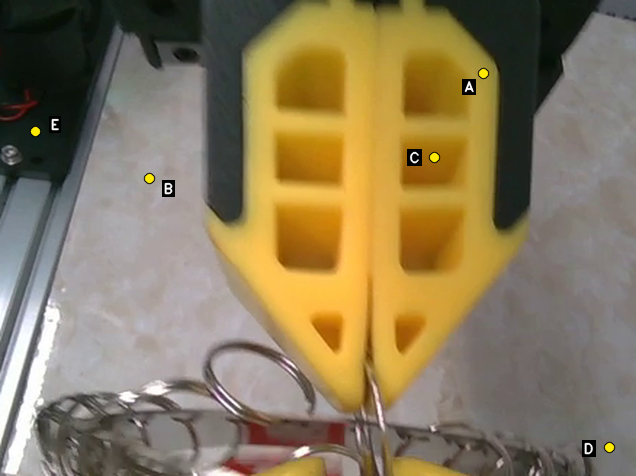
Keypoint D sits 15.4 in from the camera.
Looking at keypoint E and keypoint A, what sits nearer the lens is keypoint A.
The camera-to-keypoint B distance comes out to 17.5 in.
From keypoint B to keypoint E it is 3.4 in.
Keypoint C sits 3.6 in from the camera.
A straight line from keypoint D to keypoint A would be 15.7 in long.
